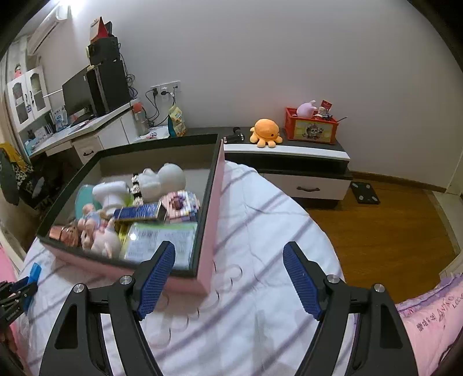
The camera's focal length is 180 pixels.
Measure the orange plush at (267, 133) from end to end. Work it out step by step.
Real size ≈ 15.5 cm
Edges: (252, 133), (279, 133)
Size in the image = 279 − 252 = 27 px
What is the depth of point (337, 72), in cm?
80.7
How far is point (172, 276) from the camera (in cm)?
12.6
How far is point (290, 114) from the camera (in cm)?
105.3
